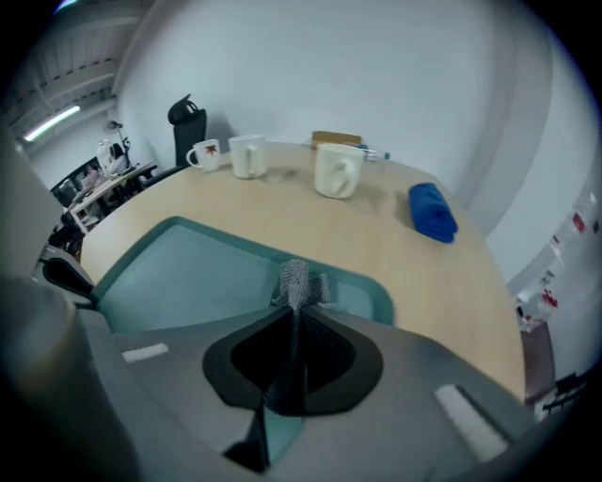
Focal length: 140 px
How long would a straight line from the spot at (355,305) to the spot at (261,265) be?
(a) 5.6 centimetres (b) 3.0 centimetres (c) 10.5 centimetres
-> c
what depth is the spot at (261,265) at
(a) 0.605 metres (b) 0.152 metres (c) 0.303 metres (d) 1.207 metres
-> b
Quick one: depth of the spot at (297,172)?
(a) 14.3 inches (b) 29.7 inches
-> a
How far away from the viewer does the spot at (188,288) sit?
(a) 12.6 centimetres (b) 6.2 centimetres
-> a
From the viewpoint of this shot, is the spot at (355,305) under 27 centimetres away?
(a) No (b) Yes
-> b
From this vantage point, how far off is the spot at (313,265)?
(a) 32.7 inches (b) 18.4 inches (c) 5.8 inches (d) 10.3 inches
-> c
